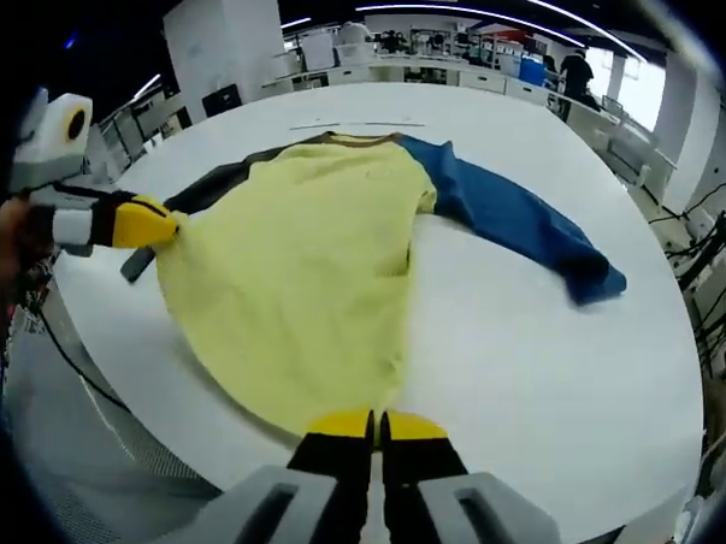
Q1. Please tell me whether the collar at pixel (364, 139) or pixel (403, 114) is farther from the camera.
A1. Pixel (403, 114).

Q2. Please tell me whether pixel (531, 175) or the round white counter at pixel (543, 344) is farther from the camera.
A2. Pixel (531, 175).

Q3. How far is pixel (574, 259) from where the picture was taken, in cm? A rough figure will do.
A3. 17 centimetres.

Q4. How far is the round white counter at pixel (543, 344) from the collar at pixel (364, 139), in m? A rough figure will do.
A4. 0.39 metres.

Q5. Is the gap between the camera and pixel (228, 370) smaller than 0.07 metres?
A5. No.

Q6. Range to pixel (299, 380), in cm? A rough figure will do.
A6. 14 centimetres.

